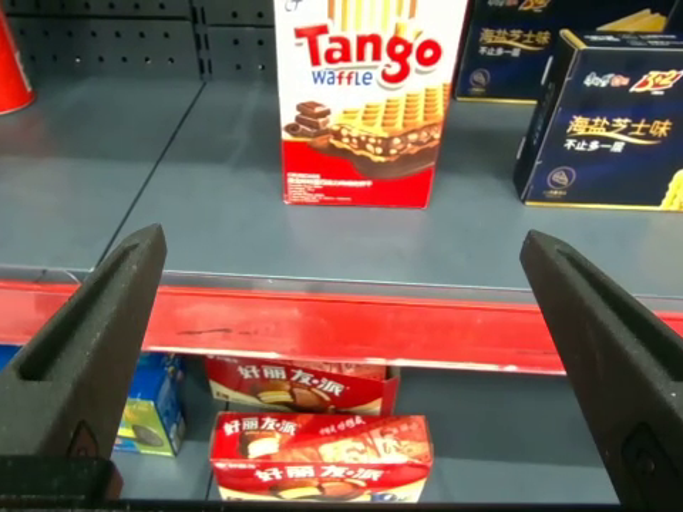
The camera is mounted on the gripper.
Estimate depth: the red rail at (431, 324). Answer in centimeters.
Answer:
27.3 centimeters
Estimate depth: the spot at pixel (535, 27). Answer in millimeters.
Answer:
421 millimeters
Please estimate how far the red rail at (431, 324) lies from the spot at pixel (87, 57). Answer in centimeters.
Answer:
44.8 centimeters
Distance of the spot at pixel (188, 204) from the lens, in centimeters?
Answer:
32.1 centimeters
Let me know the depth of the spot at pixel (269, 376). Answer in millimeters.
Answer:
606 millimeters
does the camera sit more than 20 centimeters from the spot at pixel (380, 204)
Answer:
Yes
